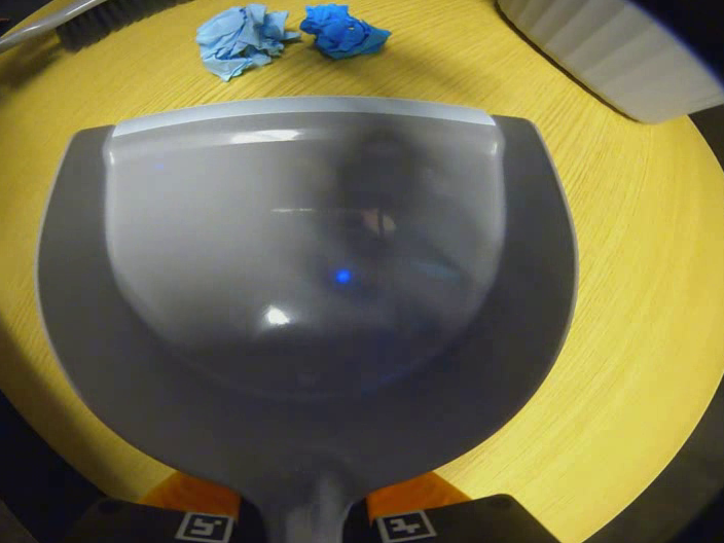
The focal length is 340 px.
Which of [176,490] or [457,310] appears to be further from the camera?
[457,310]

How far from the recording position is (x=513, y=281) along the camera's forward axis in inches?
5.43

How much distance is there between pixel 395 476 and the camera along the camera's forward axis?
0.090 meters

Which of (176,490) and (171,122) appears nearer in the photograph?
(176,490)

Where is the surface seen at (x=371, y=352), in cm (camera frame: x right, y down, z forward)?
(0.5, 3.9, 13.9)

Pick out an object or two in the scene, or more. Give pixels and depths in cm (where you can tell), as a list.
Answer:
- crumpled blue paper (245, 38)
- dustpan (306, 261): 13.3 cm

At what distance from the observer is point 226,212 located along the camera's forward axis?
12.7 cm

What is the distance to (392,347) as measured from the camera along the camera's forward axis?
0.140 metres

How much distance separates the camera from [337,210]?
134 mm

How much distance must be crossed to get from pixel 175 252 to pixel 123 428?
8.6cm

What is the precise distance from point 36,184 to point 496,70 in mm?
280

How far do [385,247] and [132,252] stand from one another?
0.113 m

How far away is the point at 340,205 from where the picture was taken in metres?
0.134

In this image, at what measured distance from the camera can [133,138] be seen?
0.114 metres

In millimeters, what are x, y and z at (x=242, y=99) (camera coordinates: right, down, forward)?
(-52, -95, 130)

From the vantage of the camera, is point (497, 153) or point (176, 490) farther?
point (497, 153)

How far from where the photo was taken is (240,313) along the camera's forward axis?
0.427ft
